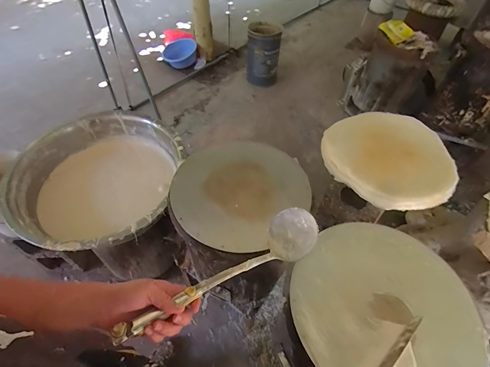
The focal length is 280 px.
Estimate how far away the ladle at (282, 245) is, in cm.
43.6
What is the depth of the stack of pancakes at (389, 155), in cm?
86.4
